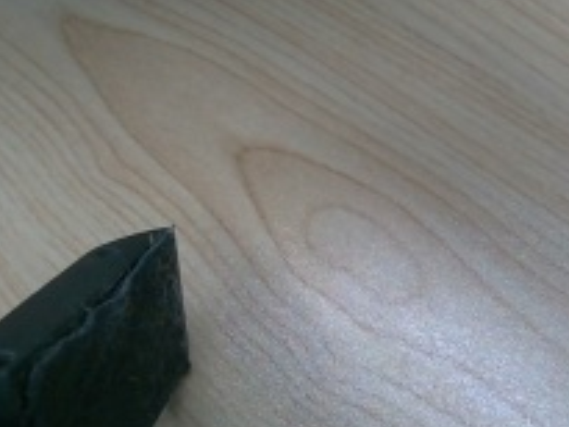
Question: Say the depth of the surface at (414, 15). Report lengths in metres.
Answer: 0.130 meters

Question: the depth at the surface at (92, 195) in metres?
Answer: 0.121 meters

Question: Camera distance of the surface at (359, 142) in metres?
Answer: 0.117 meters

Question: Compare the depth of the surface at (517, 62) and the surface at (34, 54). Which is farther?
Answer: The surface at (34, 54)

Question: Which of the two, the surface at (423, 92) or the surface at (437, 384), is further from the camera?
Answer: The surface at (423, 92)

